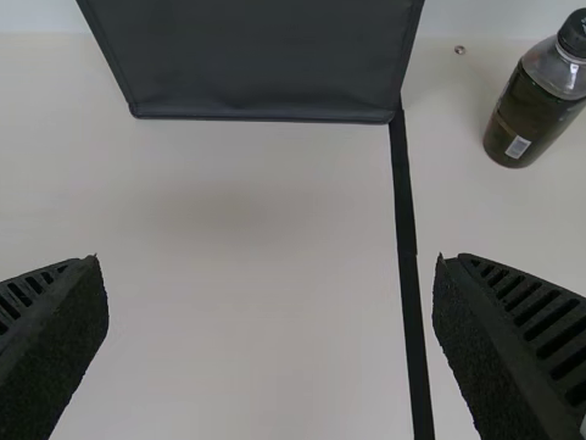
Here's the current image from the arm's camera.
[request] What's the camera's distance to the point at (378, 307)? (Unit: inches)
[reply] Close to 17.4 inches.
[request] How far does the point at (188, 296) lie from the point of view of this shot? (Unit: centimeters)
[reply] Depth: 45.0 centimeters.
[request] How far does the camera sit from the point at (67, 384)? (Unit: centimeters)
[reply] Estimated at 9.3 centimeters.
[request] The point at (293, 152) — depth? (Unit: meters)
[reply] The point at (293, 152) sits about 0.524 meters away.
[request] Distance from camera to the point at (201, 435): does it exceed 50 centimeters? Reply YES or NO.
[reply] NO
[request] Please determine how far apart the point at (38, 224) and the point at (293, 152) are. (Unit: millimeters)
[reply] That's roughly 272 millimeters.
